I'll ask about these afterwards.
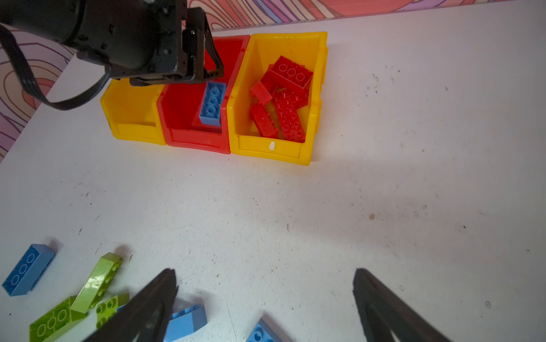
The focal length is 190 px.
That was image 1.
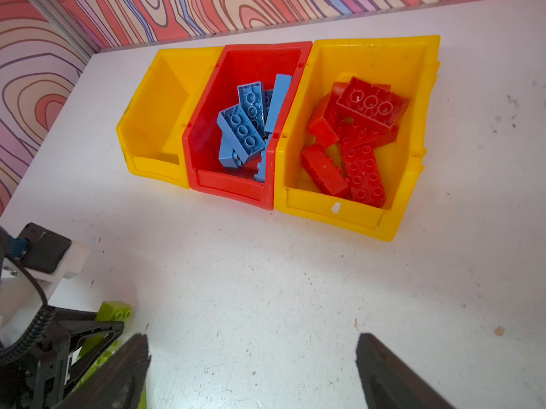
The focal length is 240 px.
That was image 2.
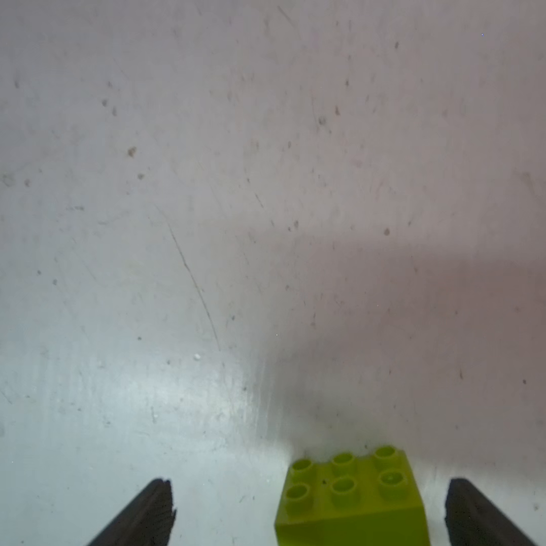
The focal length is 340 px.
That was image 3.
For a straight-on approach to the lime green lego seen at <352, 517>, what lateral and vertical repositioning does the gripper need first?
right 0.016 meters, then down 0.016 meters
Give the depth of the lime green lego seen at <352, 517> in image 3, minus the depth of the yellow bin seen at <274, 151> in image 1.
-0.166 meters
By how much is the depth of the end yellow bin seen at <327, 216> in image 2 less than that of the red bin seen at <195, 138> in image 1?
0.062 meters
